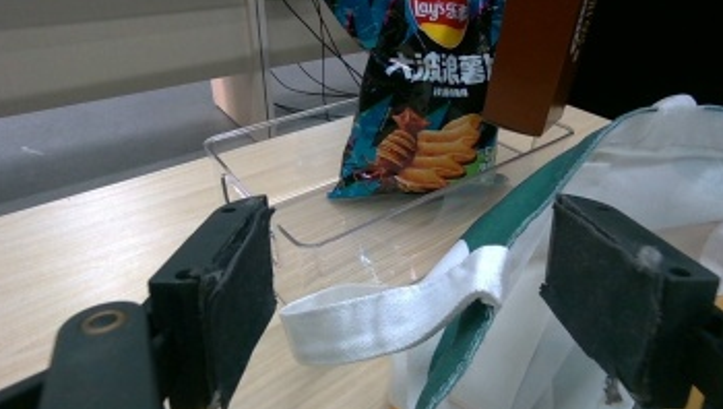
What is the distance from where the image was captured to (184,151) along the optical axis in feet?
5.56

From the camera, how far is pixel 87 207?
0.39 m

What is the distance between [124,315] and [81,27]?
1.42 meters

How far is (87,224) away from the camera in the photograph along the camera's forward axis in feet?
1.22

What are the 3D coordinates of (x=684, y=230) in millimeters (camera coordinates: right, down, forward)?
(212, 17, 286)

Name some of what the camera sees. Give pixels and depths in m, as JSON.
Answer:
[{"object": "white webbing strap", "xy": [393, 306], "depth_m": 0.172}]

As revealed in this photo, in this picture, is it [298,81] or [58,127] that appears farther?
[298,81]

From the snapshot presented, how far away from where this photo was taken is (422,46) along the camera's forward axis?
322 millimetres

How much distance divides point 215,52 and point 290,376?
56.01 inches

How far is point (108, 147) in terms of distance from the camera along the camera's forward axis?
1699mm

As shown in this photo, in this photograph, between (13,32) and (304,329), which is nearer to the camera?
(304,329)

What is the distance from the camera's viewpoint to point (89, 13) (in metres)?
1.20

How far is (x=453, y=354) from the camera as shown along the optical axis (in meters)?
0.15

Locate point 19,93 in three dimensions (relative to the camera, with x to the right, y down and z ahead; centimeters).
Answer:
(-88.9, -28.8, 118.2)

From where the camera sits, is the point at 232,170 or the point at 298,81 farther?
the point at 298,81

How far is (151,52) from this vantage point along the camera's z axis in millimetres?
1345

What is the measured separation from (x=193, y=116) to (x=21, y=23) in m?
0.83

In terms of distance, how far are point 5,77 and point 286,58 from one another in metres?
0.82
